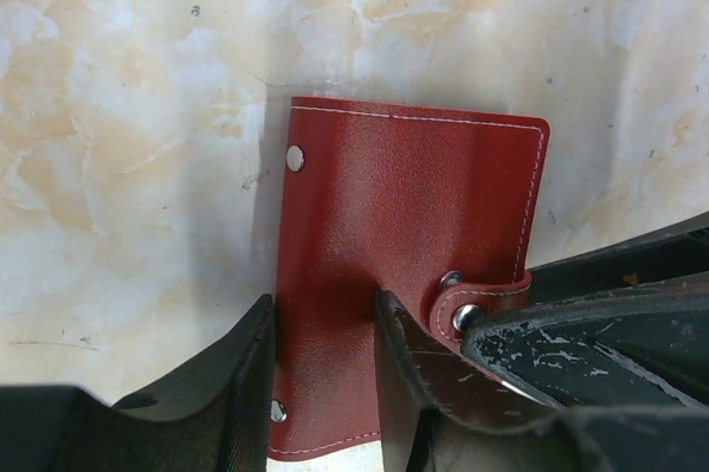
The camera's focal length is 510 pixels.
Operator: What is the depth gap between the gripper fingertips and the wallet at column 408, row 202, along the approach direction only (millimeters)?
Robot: Around 17 mm forward.
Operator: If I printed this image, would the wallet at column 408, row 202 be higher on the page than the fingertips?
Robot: Yes.
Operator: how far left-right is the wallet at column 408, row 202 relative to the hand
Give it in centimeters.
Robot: For the wallet at column 408, row 202: 2.2 cm right.
